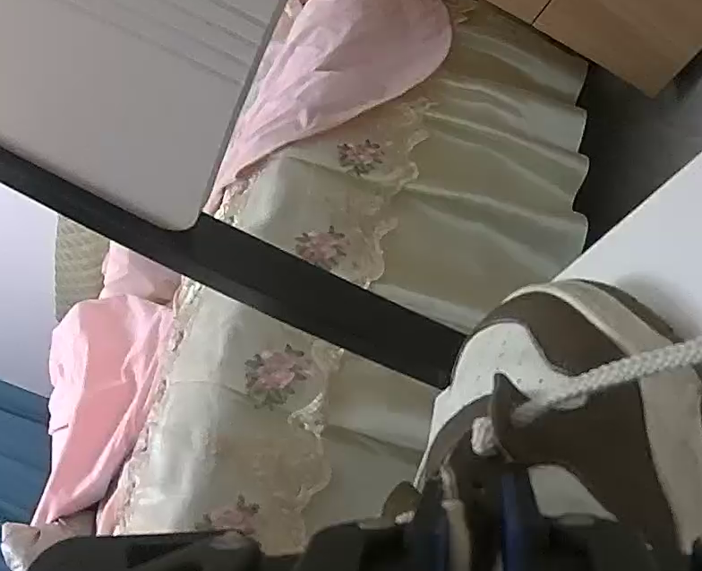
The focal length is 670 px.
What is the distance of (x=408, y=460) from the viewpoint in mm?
577

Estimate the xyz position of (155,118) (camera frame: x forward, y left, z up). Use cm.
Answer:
(32.4, 10.1, 8.4)

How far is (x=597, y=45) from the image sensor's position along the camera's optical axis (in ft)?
2.955

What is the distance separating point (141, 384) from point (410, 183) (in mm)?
444

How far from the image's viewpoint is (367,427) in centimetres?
58.0

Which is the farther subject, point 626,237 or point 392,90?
point 392,90

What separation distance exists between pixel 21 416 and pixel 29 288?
0.952 meters

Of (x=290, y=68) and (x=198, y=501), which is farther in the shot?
(x=290, y=68)

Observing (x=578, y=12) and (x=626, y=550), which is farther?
(x=578, y=12)

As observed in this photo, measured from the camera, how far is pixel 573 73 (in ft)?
3.405

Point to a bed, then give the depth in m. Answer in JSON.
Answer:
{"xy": [398, 190], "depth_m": 0.768}

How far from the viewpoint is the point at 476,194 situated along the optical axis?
79.5 cm

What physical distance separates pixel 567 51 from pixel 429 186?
1.640 ft

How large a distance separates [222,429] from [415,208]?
34.9cm

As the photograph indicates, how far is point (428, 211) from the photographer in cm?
76.7

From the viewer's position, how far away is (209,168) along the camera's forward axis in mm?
342

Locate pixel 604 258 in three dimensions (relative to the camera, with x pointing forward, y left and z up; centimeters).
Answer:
(30.1, -11.9, 1.4)

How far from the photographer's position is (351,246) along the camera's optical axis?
2.308ft
